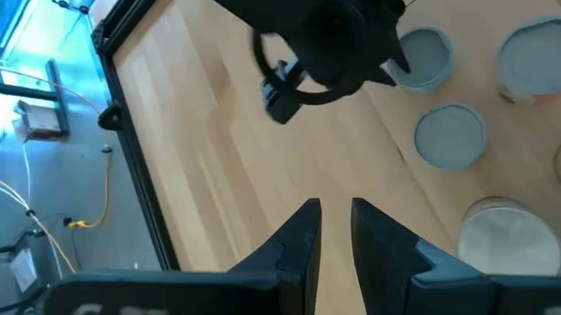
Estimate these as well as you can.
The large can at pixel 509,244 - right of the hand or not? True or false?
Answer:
true
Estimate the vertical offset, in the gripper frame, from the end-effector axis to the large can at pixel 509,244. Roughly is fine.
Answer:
down by 8 cm
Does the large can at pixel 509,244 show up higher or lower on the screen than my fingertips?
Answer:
lower
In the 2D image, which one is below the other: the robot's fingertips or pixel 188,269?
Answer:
pixel 188,269
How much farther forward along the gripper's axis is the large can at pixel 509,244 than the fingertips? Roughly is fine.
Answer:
9 cm
